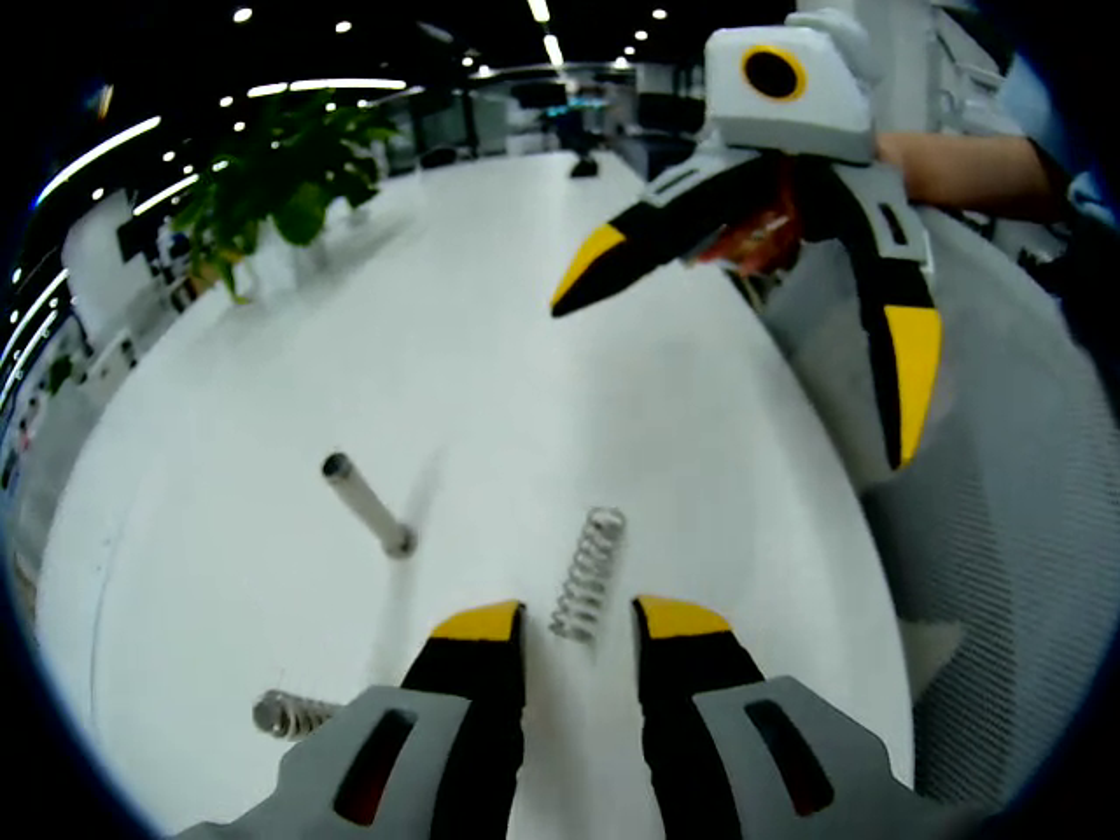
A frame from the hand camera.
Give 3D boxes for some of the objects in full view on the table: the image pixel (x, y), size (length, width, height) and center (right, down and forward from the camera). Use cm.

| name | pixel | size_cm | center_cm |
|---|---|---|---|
| metal pin | [398, 541] | [1.2, 1.1, 5.7] | [-7.2, 3.6, 12.7] |

